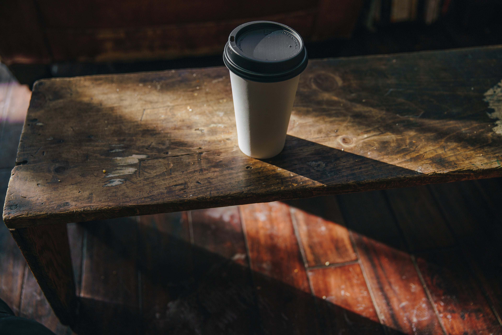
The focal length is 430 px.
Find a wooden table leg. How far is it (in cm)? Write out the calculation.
Location: (51, 265)
Edge pixels: (35, 226), (73, 324)
Apparent size = √((73 - 35)² + (324 - 226)²) = 105 px
Physical size ≈ 15.5 cm
Depth = focal length · physical size / apparent size = 430 · 15.5 / 105 = 63.5 cm
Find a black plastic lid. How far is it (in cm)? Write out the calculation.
Location: (265, 52)
Edge pixels: (225, 48), (307, 56)
Apparent size = √((307 - 225)² + (56 - 48)²) = 82 px
Physical size ≈ 9.0 cm
Depth = focal length · physical size / apparent size = 430 · 9.0 / 82 = 47.2 cm
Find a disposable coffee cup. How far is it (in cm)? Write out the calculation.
Location: (264, 83)
Edge pixels: (261, 157), (266, 21)
Apparent size = √((266 - 261)² + (157 - 21)²) = 136 px
Physical size ≈ 15.4 cm
Depth = focal length · physical size / apparent size = 430 · 15.4 / 136 = 48.7 cm
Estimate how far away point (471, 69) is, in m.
0.712
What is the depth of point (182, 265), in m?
0.789
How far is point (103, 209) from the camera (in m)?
0.533
